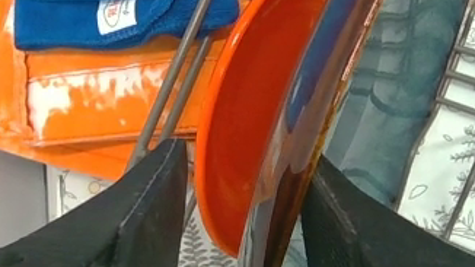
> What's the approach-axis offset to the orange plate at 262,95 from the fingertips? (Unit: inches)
2.4
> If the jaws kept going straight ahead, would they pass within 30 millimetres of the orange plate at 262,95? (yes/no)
No.
